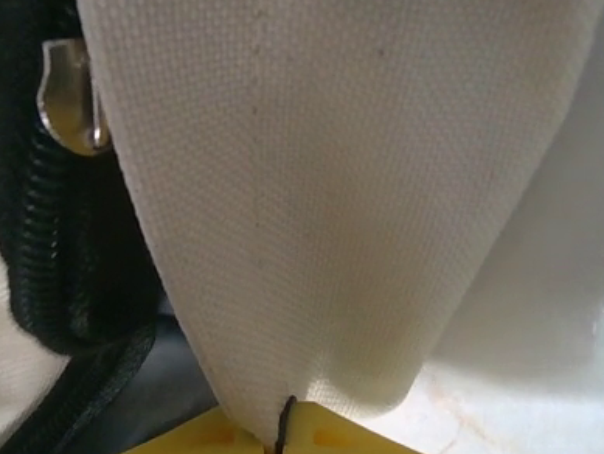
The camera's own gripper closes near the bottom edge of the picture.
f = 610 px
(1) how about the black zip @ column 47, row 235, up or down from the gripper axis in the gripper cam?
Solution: up
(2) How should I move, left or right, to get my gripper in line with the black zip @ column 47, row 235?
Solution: left
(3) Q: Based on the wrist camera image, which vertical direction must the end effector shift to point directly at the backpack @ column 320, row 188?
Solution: up
